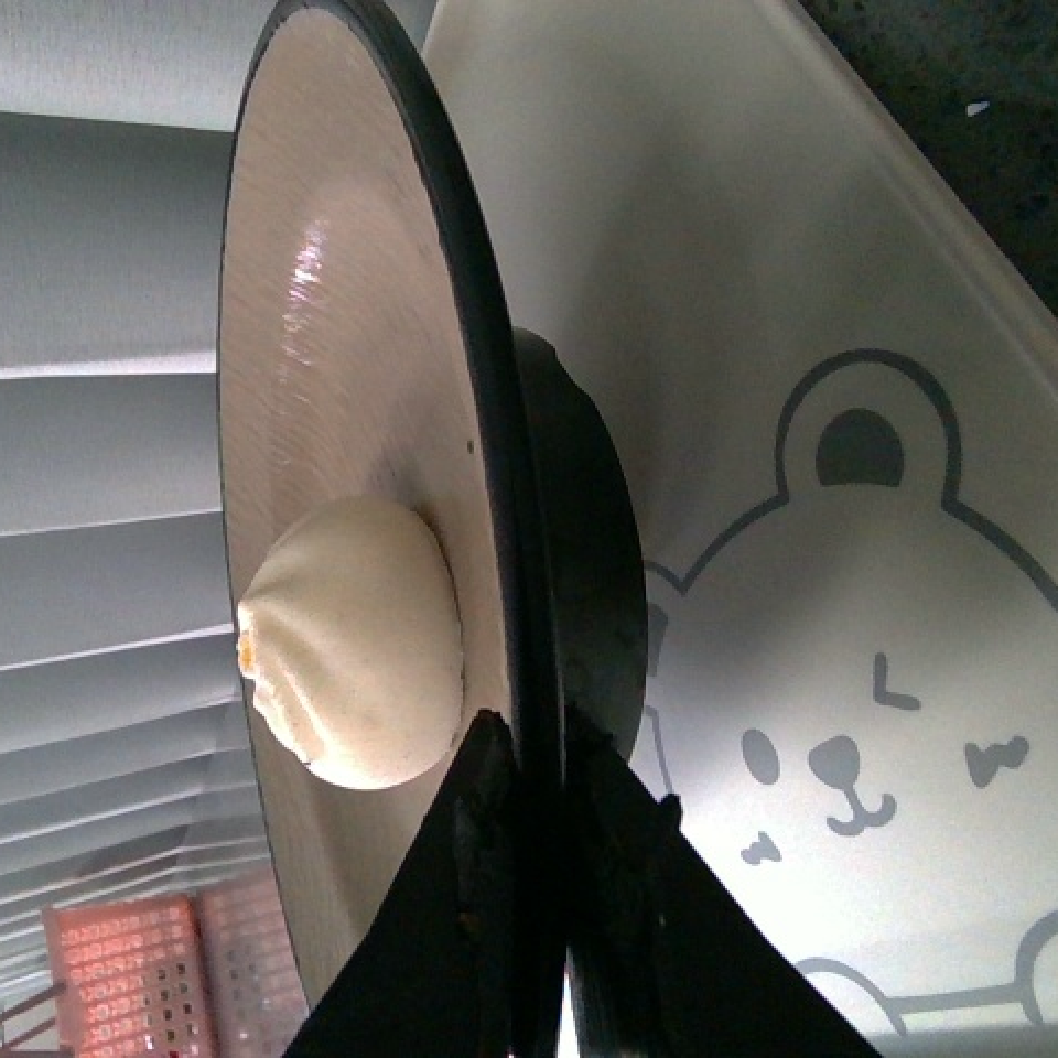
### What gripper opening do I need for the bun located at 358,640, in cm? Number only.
4.2

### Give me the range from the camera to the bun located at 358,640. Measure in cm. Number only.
15.6

